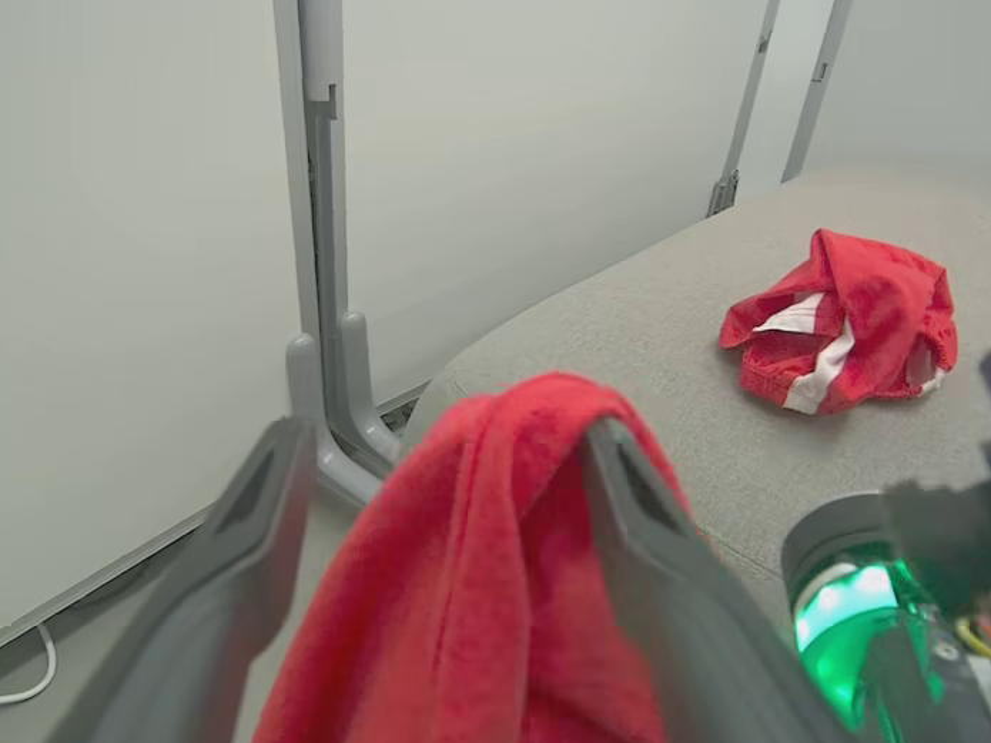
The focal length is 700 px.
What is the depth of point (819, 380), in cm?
44.3
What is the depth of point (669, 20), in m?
1.104
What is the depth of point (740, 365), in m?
0.502
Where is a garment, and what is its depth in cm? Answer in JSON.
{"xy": [844, 332], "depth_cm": 46.0}
